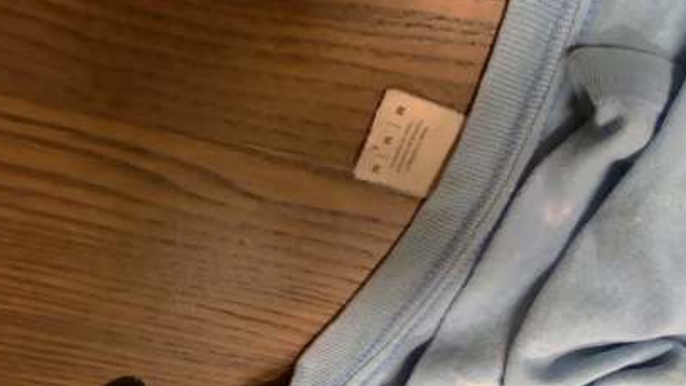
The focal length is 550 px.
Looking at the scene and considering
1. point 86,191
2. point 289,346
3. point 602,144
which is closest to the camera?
point 602,144

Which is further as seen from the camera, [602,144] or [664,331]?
[664,331]

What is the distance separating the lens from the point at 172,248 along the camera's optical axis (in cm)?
16.9

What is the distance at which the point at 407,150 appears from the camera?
0.151 m

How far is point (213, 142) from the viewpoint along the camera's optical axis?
0.153m

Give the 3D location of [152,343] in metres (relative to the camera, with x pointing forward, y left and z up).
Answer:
(0.185, 0.061, -0.049)

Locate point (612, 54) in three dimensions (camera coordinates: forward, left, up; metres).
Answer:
(0.133, -0.069, 0.035)

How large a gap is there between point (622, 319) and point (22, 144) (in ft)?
0.606

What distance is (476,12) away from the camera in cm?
13.4

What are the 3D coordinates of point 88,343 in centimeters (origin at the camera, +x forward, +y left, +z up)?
(18.6, 8.1, -4.9)

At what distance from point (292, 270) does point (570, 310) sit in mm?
90

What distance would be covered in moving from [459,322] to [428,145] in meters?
0.062

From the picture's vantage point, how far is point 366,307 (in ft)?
0.571

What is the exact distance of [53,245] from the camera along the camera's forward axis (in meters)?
0.171

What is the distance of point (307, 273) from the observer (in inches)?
6.70

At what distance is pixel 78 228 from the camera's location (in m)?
0.168

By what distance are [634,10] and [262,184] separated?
0.108m

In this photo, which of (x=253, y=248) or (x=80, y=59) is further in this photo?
(x=253, y=248)

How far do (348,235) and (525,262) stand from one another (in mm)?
55

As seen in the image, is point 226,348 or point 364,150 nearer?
point 364,150

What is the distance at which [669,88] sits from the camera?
135mm

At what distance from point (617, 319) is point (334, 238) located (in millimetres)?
97

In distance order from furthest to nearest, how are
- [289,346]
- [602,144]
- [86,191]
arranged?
[289,346] → [86,191] → [602,144]
